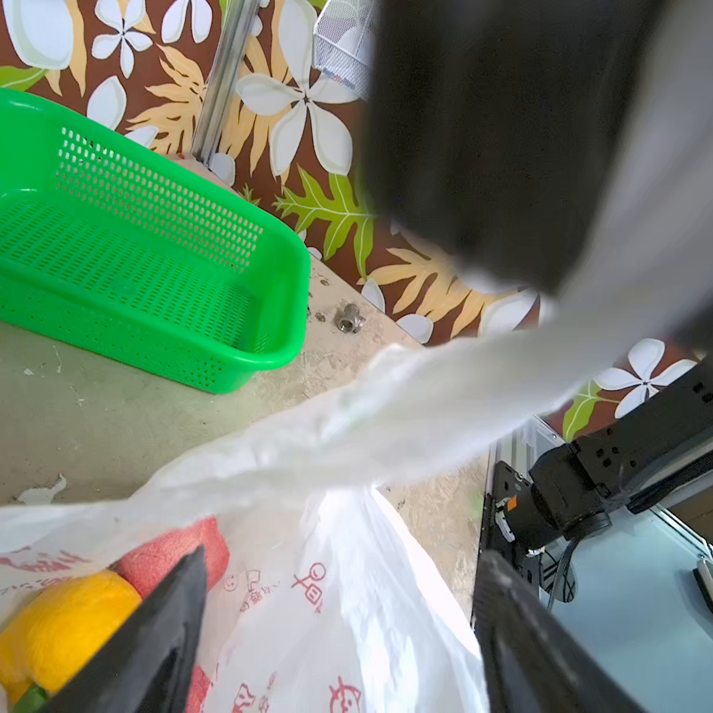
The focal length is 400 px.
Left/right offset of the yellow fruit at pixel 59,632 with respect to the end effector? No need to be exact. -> 6 in left
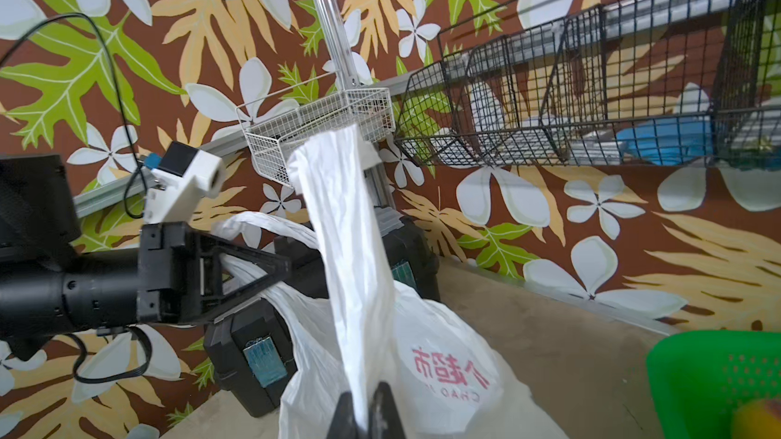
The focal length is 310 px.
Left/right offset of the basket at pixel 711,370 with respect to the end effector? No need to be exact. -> 14 in right
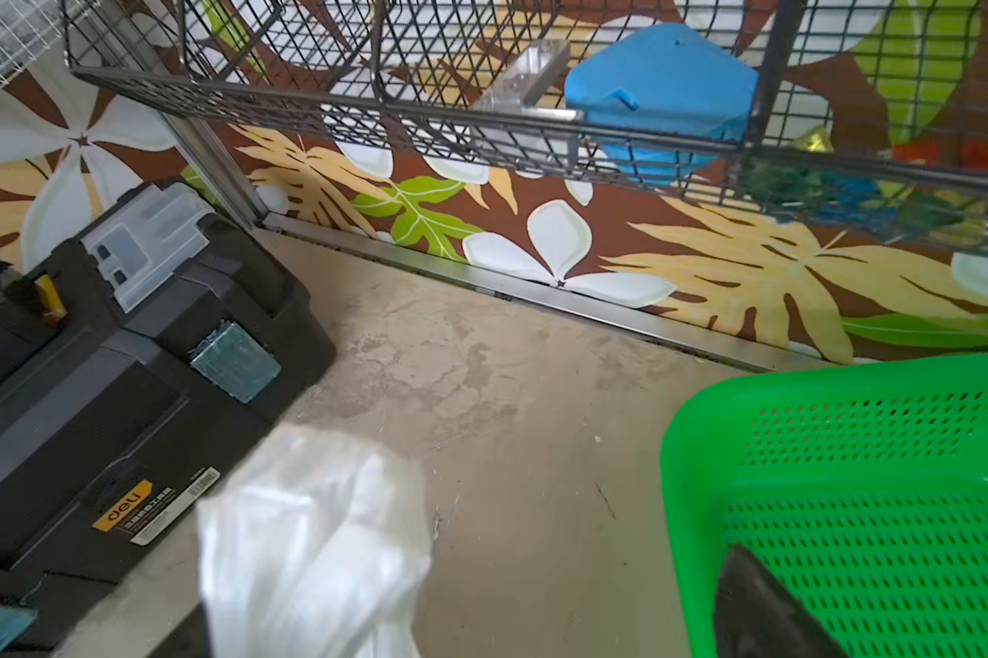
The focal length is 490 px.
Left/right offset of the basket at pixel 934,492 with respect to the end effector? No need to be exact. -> 13 in right
